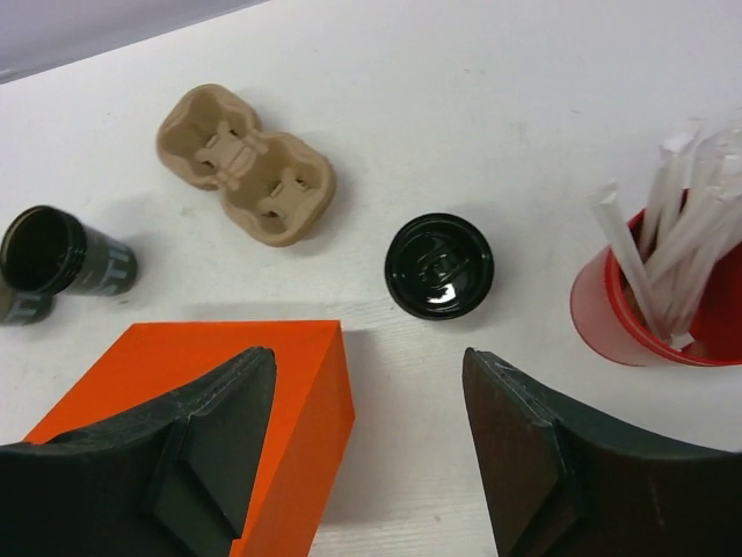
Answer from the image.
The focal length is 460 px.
Question: Seen from the camera, does reaching the lidless black cup at pixel column 52, row 254 from its left put the hand between the red cup at pixel column 604, row 318 and the lidless black cup at pixel column 52, row 254?
Answer: No

Question: Which side of the lidless black cup at pixel column 52, row 254, right or left from the camera's view, can a gripper come in from sideways with no risk of bumping the round black plastic lid?
Answer: Left

Question: If a point cloud filter discards everything nearer than a cutoff distance, which of the lidless black cup at pixel column 52, row 254 or the red cup at pixel column 604, row 318 could survive while the other is cut?
Answer: The lidless black cup

Question: If x increases rightward in the image, is the image x of the red cup at pixel column 604, row 318 minus the image x of the round black plastic lid positive or negative?
Answer: Positive

